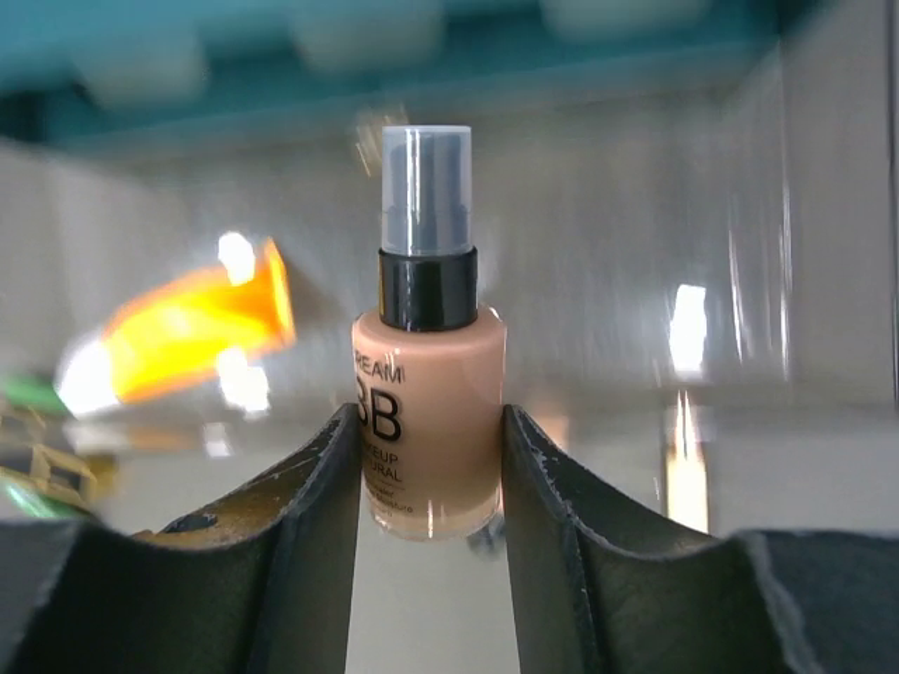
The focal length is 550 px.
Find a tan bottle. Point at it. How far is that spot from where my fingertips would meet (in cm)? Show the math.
Where the fingertips would meet: at (435, 416), depth ≈ 14.9 cm
Tan bottle: at (429, 350), depth ≈ 11.6 cm
Ahead = object depth - fingertip depth = 11.6 - 14.9 = -3.3 cm
Right of the fingertips ≈ -0.1 cm
Down from the fingertips ≈ -1.8 cm
Straight-line distance = √(ahead² + right² + down²) = √((-3.3)² + (-0.1)² + (-1.8)²) = 3.8 cm
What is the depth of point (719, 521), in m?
0.299
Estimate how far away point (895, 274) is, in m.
0.277
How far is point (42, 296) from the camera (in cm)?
36.7
